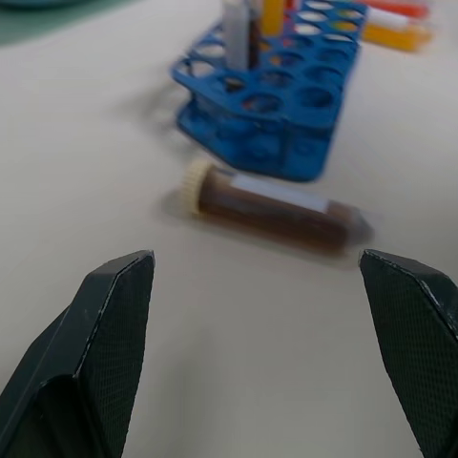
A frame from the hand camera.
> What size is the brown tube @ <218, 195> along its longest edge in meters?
0.113 m
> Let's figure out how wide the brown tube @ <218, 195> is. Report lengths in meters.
0.030 m
